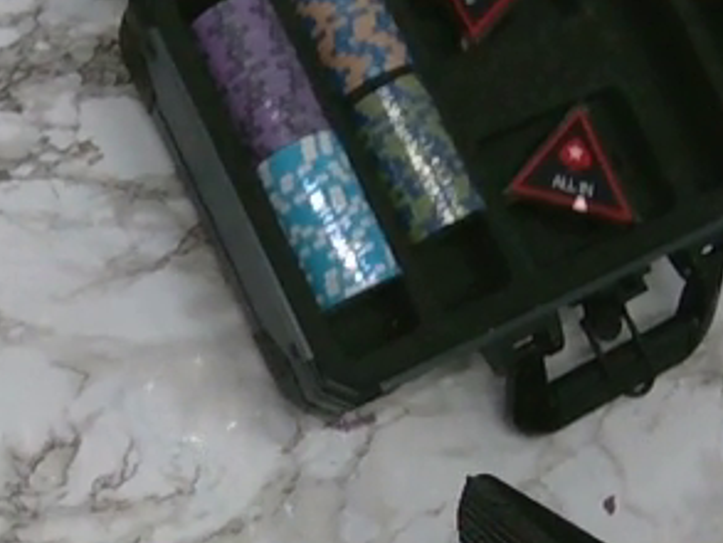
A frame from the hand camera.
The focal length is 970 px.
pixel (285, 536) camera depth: 431 mm
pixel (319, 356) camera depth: 405 mm
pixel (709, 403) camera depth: 544 mm
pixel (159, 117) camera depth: 440 mm
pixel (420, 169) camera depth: 429 mm
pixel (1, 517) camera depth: 384 mm
